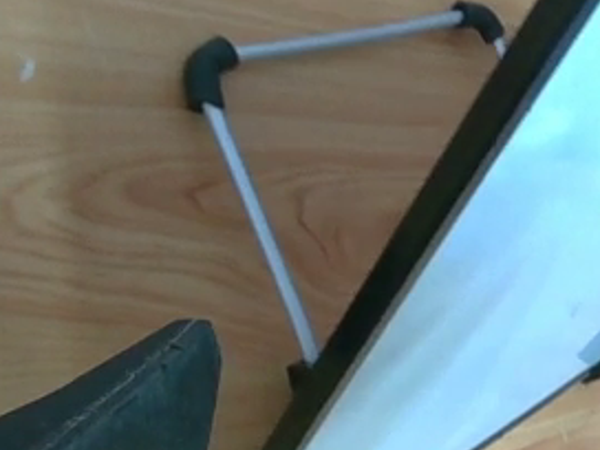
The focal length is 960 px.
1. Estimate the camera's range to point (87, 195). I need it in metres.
0.264 m
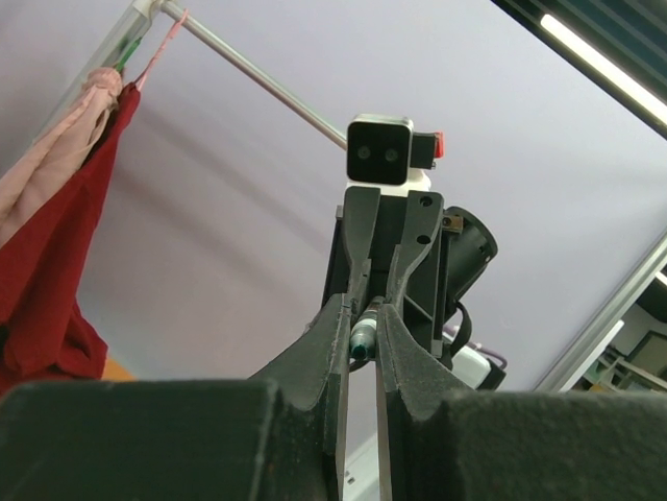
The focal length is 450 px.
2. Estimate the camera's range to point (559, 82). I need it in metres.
0.779 m
